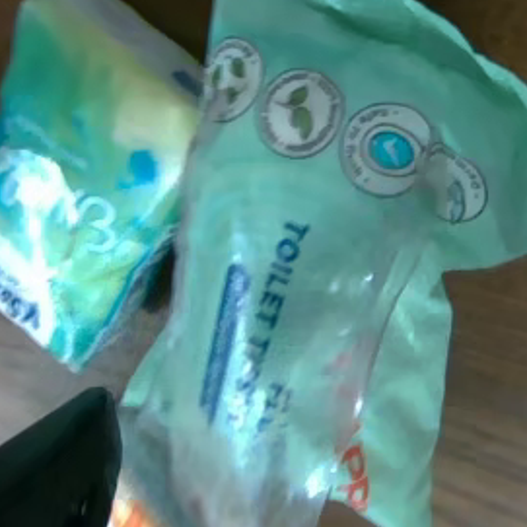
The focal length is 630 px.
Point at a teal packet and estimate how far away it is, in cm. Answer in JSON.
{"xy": [51, 214], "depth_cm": 13.1}
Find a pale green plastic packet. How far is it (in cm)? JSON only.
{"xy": [387, 170], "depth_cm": 9.4}
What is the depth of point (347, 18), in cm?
10.6
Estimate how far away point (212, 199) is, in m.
0.105
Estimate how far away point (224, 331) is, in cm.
10.8
